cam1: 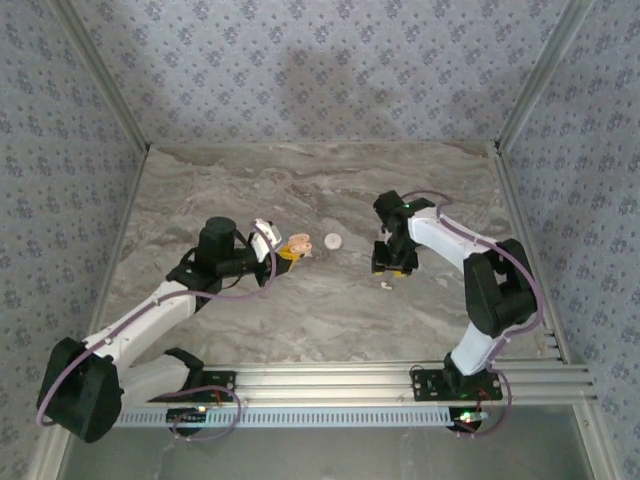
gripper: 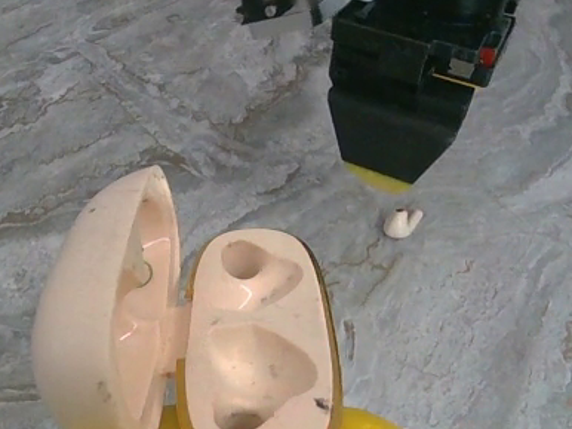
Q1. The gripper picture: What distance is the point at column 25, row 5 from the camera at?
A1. 49.3cm.

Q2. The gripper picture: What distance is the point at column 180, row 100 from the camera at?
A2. 42.8cm.

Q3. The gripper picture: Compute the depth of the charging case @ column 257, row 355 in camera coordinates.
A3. 8.0cm.

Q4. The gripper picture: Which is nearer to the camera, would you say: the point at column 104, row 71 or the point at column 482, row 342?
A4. The point at column 482, row 342.

